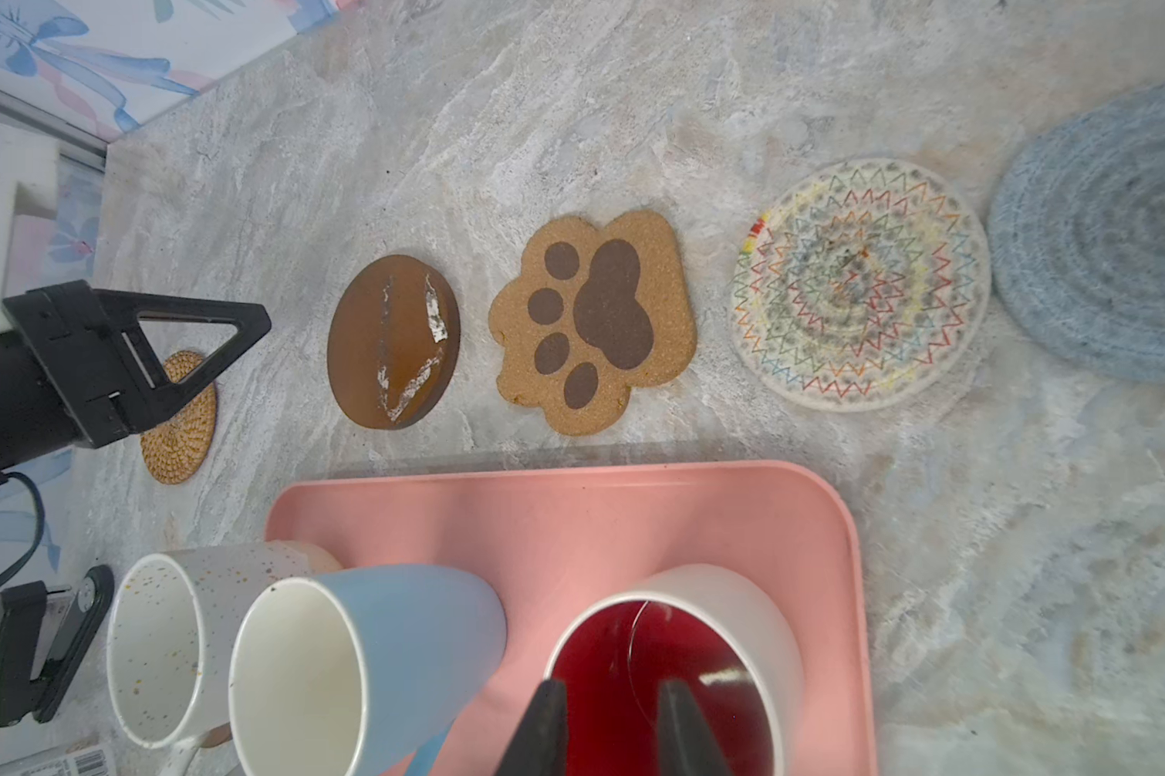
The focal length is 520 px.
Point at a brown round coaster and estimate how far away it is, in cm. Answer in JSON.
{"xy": [396, 322], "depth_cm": 34.9}
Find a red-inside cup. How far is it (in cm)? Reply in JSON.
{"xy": [643, 642], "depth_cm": 24.6}
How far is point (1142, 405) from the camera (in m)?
0.191
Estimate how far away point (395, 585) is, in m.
0.231
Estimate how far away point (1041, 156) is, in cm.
21.0
